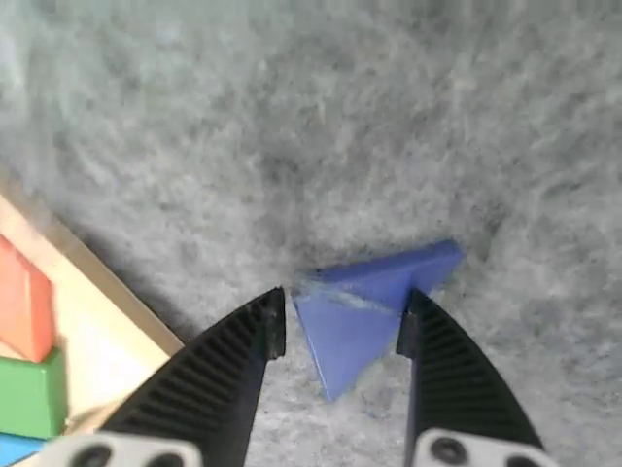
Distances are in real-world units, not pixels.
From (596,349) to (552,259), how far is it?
0.124 ft

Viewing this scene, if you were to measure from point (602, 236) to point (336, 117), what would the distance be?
0.246ft

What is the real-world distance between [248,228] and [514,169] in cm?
6.8

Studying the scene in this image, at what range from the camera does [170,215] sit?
4.57 inches

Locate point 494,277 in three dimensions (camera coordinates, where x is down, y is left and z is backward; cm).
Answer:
(1.3, -5.1, -12.1)

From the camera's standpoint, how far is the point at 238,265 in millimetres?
123

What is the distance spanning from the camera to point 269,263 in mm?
122

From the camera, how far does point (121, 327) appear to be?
0.407 ft

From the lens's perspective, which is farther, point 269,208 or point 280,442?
point 280,442

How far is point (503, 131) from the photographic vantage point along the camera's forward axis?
0.102 meters

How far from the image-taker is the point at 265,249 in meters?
0.120

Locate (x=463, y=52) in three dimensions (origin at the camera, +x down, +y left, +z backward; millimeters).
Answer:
(-37, -33, -94)

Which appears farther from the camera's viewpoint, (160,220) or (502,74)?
(160,220)

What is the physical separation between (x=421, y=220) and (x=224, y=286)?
0.190ft

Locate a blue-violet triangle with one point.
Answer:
(369, 305)

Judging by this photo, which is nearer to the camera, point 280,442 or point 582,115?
point 582,115

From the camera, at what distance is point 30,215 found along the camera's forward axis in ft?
0.371

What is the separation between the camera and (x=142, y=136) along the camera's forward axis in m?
0.106
